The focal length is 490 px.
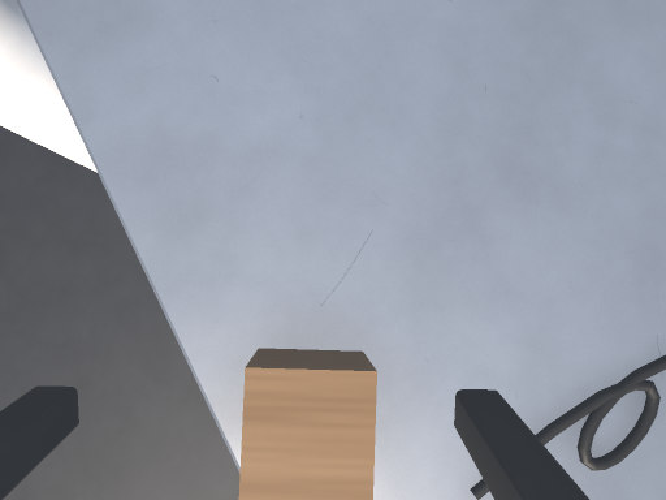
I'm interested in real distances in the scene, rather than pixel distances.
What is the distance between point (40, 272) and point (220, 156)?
0.939 metres

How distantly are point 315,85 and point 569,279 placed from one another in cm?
16.4

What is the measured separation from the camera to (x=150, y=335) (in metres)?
1.015

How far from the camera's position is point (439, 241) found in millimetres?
252

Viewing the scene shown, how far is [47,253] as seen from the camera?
3.326 ft

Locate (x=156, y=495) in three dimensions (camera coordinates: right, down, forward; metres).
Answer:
(-0.357, 0.496, 1.000)

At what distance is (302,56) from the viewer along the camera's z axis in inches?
9.99

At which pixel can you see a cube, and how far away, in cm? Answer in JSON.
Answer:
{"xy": [308, 426], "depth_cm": 19.3}

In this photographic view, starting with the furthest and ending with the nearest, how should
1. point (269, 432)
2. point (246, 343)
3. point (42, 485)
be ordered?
1. point (42, 485)
2. point (246, 343)
3. point (269, 432)

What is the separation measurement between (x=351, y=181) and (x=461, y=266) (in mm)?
70

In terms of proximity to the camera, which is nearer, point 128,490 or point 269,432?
point 269,432

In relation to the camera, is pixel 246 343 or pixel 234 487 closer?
pixel 246 343

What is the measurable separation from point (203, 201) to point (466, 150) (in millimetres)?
137

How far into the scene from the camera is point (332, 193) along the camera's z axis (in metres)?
0.251

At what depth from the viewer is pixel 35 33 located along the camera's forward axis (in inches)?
9.75

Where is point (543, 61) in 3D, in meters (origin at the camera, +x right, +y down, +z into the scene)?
(0.110, -0.099, 0.260)

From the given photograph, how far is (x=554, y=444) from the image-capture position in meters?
0.250

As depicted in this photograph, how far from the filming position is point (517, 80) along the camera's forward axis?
259mm
